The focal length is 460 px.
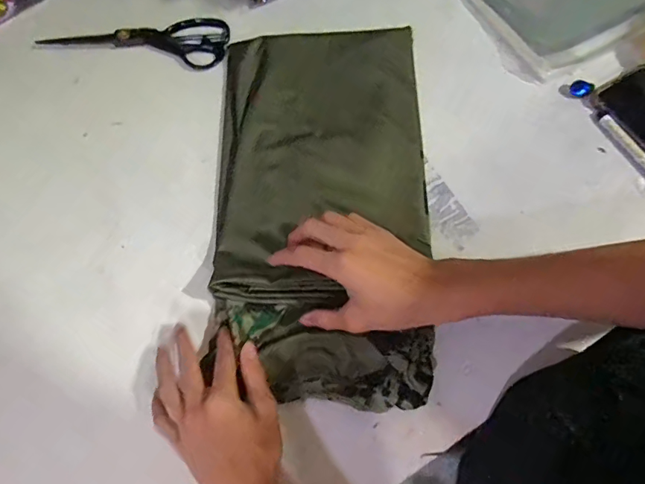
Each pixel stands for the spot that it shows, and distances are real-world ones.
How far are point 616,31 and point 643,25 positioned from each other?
28 mm

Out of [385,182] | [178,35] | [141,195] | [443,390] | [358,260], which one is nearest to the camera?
[358,260]

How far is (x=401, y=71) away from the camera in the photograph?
1.773ft

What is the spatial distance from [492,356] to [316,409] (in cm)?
17.3

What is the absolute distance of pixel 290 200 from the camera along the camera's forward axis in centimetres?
47.5

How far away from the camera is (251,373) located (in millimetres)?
397

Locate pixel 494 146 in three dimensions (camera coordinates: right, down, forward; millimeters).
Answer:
(191, -107, 513)

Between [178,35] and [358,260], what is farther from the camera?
[178,35]

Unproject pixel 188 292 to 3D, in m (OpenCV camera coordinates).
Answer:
(-0.138, 0.052, 0.473)

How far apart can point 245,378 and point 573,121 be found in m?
0.443

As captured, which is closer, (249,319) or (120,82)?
(249,319)

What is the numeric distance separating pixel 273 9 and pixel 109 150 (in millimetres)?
272

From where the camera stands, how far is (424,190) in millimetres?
482

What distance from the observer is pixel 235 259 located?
1.491 ft

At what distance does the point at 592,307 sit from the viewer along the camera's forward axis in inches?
14.15

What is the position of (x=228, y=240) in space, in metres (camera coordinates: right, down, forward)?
(-0.096, -0.002, 0.470)

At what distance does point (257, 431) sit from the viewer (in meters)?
0.367

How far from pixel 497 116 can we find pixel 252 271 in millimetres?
327

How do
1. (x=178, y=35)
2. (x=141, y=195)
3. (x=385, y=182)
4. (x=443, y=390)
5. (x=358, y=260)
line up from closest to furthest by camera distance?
(x=358, y=260), (x=443, y=390), (x=385, y=182), (x=141, y=195), (x=178, y=35)

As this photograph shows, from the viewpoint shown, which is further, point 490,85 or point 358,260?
point 490,85

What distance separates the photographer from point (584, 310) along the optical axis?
0.361 meters

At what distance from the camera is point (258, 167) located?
496mm

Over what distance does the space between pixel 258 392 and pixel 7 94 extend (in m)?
0.482
